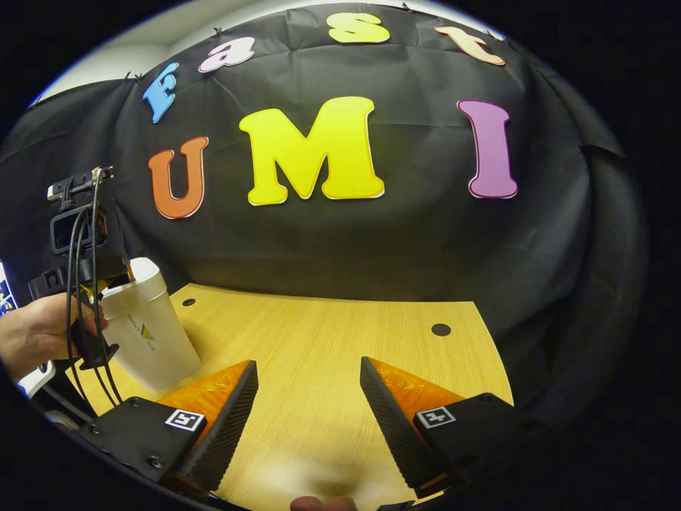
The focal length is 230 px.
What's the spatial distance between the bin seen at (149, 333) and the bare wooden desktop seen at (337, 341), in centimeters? 41.5 cm.
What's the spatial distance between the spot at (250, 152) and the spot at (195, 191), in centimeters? 22.6 cm.
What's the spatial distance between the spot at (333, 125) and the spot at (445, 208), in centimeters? 33.8 cm.
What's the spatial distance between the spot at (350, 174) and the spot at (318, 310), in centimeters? 42.6 cm.
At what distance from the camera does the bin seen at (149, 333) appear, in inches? 10.6 in.
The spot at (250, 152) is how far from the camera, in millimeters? 493 mm.
